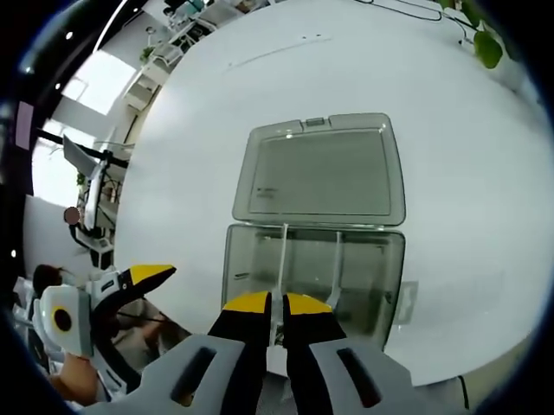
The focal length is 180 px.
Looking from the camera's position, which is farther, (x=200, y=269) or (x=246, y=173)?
(x=200, y=269)

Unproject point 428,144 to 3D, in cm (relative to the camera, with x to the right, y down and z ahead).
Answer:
(17.2, -7.5, 14.4)

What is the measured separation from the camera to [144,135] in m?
0.500

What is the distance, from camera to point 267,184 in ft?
0.627

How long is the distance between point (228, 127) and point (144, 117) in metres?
4.321

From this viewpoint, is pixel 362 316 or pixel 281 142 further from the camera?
pixel 281 142

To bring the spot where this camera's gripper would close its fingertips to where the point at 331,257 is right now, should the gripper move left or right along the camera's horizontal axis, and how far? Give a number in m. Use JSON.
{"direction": "right", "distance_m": 0.050}

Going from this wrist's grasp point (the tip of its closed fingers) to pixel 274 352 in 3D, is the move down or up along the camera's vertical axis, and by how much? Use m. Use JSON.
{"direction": "down", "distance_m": 0.113}

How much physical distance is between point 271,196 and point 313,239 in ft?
0.204

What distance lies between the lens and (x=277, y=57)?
275 millimetres

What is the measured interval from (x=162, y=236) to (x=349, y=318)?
1.127ft

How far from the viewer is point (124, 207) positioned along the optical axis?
455 mm

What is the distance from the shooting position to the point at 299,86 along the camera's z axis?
23.5 cm

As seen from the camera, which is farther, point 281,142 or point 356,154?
point 281,142

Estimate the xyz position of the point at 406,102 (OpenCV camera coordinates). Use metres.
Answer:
(0.166, -0.140, 0.161)

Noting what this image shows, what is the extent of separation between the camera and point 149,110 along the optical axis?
2798mm

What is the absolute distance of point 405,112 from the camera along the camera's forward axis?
161 millimetres

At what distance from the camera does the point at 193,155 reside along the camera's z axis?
30.7 cm

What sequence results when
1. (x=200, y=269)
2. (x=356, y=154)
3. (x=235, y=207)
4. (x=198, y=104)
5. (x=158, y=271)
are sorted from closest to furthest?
(x=158, y=271), (x=356, y=154), (x=235, y=207), (x=200, y=269), (x=198, y=104)

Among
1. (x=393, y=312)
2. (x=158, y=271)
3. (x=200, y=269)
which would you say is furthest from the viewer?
(x=200, y=269)

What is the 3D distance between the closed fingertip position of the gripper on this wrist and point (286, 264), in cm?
6.7

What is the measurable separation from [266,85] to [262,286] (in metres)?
0.316

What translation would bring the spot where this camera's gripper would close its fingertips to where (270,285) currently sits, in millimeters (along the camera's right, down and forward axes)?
(-12, 23, 70)

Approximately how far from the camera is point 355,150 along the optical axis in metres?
0.161

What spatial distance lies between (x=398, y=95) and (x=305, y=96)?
5.32 inches

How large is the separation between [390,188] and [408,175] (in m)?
0.045

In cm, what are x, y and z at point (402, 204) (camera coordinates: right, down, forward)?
(10.1, -0.5, 12.4)
